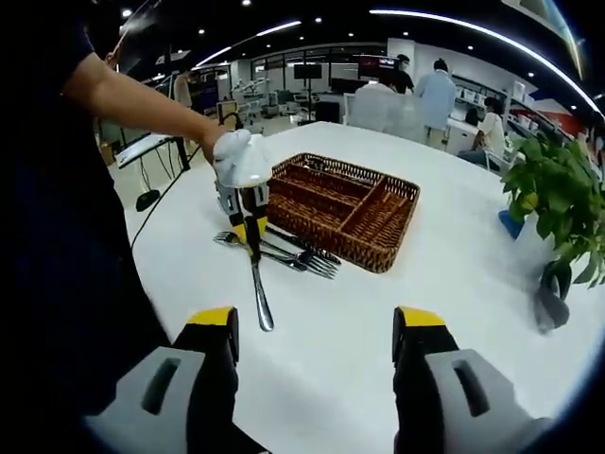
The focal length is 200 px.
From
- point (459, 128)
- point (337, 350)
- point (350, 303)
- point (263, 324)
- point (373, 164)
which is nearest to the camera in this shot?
point (337, 350)

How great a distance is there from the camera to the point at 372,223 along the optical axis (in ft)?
1.283

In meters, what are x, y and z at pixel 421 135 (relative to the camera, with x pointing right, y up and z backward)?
(0.583, 0.457, -0.897)

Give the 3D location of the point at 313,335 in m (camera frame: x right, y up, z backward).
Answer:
(0.000, -0.152, -0.233)

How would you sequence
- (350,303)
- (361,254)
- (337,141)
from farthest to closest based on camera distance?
(337,141), (361,254), (350,303)

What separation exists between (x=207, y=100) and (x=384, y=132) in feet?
19.978

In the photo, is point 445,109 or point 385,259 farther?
point 445,109

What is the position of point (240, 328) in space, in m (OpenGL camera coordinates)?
(-0.101, -0.151, -0.235)

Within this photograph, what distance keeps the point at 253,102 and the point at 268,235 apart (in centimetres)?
465.6

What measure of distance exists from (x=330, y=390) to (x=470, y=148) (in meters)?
2.633

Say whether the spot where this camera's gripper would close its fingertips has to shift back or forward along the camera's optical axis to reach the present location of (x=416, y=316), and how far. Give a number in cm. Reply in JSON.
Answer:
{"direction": "back", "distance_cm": 4.4}

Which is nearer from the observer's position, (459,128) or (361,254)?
(361,254)

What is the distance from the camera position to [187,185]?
55.4 cm

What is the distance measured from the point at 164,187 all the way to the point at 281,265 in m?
0.565

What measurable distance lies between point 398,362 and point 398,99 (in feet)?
3.948

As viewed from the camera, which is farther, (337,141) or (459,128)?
(459,128)

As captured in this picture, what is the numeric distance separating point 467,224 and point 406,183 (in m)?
0.199

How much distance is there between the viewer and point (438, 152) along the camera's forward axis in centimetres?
80.9

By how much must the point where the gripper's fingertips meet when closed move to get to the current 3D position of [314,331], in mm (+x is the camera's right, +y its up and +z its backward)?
(-10, -93, -110)

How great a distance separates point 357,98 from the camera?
40.92 inches

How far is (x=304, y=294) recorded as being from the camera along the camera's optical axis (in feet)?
0.928

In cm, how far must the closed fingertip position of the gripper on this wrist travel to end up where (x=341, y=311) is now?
15.4

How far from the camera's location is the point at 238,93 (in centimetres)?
398.1

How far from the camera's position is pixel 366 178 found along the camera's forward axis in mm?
497

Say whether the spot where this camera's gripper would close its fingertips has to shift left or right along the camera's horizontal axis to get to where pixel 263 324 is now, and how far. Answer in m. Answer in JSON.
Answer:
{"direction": "left", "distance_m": 0.080}

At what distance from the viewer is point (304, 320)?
9.87 inches

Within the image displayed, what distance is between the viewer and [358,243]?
0.966ft
